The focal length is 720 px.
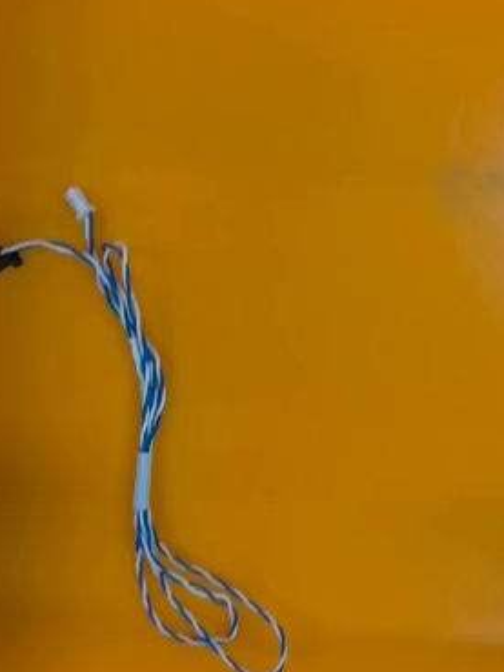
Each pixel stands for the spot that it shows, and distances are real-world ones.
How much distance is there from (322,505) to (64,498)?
8.5cm

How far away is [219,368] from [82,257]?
5.3 cm

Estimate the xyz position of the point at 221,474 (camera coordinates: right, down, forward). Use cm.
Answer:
(-1.0, 4.5, 23.2)

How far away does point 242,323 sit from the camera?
0.223 meters

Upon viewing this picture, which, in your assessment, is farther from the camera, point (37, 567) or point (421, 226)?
point (37, 567)

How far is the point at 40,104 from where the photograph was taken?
211mm

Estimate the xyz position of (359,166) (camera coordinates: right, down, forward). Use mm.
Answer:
(32, -50, 214)

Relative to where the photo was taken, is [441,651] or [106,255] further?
[441,651]

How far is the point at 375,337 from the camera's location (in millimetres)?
224

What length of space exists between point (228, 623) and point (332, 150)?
16.0 centimetres

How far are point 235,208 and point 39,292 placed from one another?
0.211 ft

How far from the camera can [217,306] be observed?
222 millimetres

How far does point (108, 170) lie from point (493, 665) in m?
0.213

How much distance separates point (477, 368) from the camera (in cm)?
22.5

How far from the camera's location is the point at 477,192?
0.706ft

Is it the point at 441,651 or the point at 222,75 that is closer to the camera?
the point at 222,75

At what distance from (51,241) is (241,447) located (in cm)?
8.5

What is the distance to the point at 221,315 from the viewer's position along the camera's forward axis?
0.730 ft

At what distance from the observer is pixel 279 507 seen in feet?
0.769

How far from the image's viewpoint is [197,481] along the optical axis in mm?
233

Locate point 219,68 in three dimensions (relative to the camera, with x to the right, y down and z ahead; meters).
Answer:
(-0.009, -0.076, 0.209)
